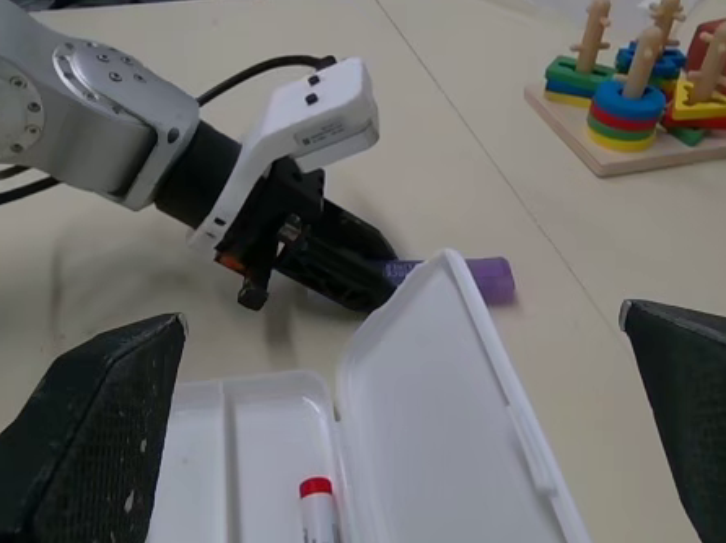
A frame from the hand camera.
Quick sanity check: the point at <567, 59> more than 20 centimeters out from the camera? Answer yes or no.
yes
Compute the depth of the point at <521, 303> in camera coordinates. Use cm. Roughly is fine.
36
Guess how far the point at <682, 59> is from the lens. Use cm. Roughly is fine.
51
